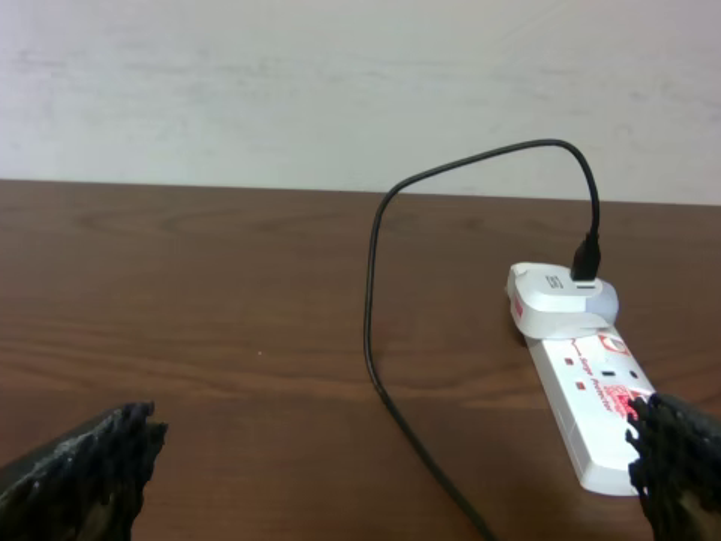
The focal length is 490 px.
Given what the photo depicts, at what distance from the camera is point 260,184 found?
0.622 metres

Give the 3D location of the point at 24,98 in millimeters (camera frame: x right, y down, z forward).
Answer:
(-392, -201, 582)

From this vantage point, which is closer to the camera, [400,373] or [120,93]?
[400,373]

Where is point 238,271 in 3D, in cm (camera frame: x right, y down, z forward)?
(-11.2, 0.1, 45.6)

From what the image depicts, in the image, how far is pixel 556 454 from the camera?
11.08 inches

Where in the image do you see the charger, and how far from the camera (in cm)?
(559,305), 32.8 cm

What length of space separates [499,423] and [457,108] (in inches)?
15.23

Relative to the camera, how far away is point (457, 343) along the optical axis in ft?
1.204

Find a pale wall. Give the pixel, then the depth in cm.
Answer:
(359, 90), 55.9 cm

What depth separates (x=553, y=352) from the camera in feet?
1.072

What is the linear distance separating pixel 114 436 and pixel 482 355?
301 millimetres

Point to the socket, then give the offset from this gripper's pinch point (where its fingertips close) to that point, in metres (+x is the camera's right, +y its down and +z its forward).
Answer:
[589,397], offset (0.136, 0.044, 0.197)

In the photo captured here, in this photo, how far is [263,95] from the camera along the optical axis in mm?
566

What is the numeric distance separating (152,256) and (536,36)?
463 mm

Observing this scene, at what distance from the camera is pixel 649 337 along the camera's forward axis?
37.8 centimetres

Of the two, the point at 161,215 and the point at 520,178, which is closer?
the point at 161,215

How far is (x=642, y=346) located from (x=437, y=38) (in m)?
0.375

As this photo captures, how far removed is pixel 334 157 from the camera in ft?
1.968

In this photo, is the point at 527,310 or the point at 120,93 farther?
the point at 120,93

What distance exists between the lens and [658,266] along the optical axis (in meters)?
0.463
